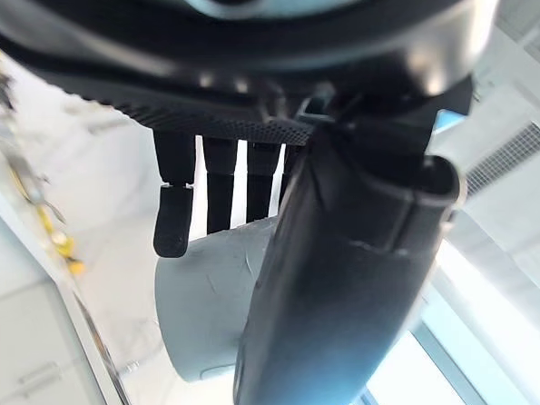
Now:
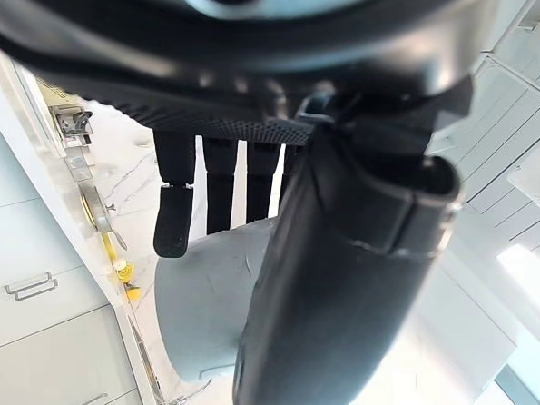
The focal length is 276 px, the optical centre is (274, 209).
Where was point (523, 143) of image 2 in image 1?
hidden
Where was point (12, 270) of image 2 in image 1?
out of view
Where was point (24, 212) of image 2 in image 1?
out of view
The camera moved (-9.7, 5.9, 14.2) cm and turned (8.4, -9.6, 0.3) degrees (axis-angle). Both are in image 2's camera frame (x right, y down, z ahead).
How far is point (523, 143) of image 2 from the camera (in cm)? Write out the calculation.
Same point in image 1: hidden, so can't triangulate
Estimated depth ≈ 173.1 cm
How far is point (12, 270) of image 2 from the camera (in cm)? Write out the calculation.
Same point in image 1: out of view, so can't triangulate
Estimated depth ≈ 96.8 cm
